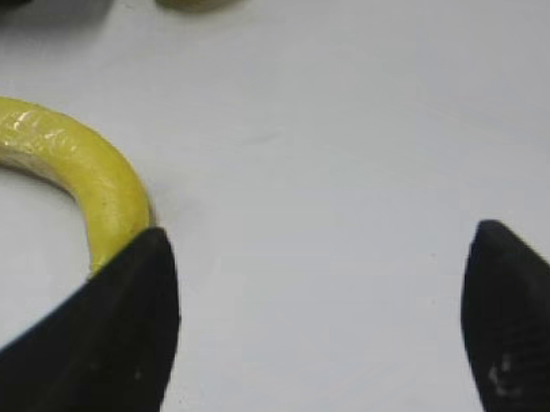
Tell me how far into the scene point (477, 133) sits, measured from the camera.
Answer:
Roughly 42.6 centimeters from the viewpoint.
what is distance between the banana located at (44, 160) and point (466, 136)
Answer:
Best guess: 25.7 centimeters.
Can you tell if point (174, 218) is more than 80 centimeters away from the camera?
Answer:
no
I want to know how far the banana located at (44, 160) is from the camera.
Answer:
Approximately 38.2 centimeters.
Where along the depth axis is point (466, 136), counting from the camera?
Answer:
Looks like 42.5 centimeters.
